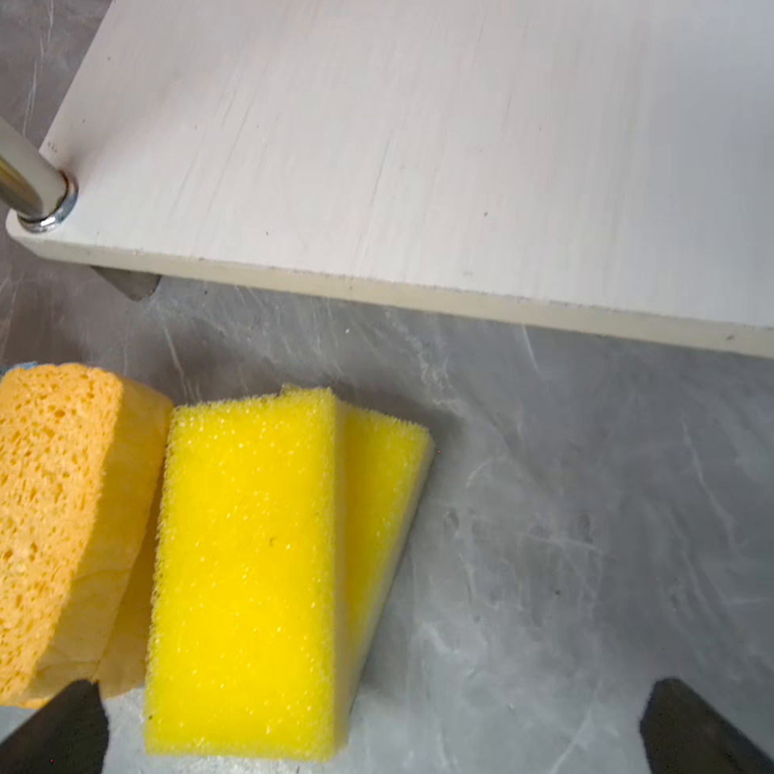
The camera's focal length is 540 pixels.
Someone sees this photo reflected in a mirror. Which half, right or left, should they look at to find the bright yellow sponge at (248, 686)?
right

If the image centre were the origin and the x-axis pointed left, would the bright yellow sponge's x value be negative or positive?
positive

